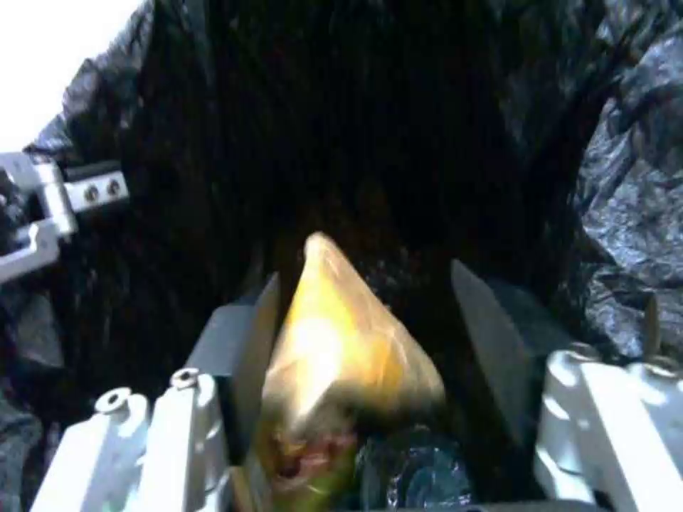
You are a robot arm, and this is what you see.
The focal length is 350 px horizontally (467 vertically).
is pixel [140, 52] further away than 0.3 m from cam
no
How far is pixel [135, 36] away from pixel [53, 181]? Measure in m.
0.076 m
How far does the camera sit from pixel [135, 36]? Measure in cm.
19.6 cm
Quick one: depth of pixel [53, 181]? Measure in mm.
166 mm
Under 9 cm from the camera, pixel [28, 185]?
no
